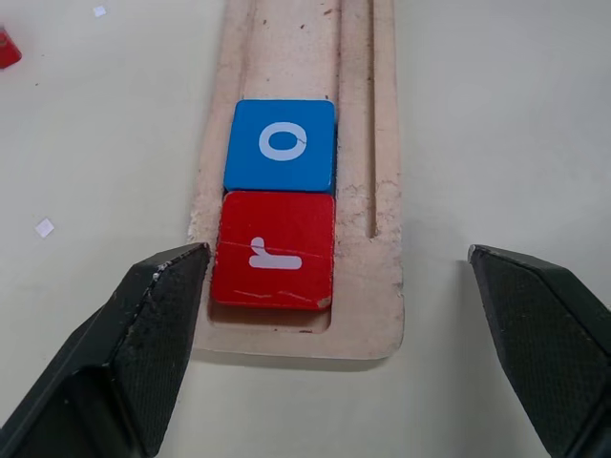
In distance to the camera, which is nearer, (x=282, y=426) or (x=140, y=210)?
(x=282, y=426)

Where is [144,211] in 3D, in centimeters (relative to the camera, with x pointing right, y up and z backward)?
(-4.9, 0.6, -11.3)

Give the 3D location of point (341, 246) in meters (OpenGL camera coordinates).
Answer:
(0.010, -0.004, -0.102)

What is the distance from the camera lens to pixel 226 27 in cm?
13.3

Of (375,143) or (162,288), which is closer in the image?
(162,288)

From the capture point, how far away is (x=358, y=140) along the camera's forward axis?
0.113 meters

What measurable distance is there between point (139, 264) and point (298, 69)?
0.277 feet

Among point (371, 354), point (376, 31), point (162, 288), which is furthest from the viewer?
point (376, 31)

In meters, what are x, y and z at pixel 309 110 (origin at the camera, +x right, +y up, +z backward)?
(0.001, 0.036, -0.110)

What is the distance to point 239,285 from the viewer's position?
0.092 meters

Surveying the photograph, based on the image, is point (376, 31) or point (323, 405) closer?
point (323, 405)

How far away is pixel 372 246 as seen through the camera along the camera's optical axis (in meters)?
0.102

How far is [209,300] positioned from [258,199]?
29 millimetres

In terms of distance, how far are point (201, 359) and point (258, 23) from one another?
11.5 centimetres

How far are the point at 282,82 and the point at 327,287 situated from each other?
0.237 feet

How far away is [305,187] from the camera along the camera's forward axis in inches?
3.94

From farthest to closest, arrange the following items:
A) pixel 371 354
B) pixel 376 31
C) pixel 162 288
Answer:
pixel 376 31, pixel 371 354, pixel 162 288

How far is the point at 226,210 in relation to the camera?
0.326 feet

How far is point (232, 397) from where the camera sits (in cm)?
9.4

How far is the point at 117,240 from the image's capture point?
11.0cm

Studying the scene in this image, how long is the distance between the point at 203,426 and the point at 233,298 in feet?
0.107

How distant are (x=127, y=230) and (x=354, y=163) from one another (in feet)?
0.230

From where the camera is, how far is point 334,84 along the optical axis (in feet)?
0.401
